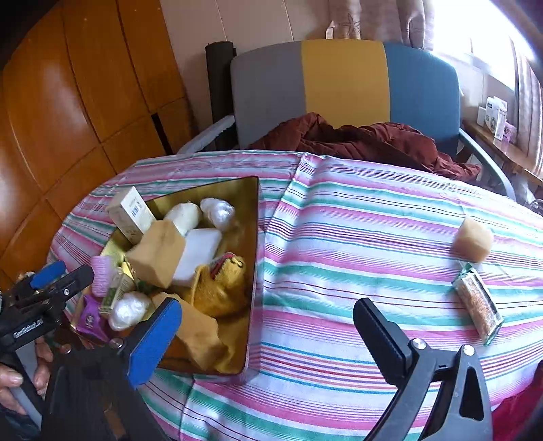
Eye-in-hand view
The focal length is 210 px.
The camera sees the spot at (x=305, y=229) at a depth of 12 in.
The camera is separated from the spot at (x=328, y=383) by 6 in.
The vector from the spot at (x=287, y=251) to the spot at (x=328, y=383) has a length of 7 in.
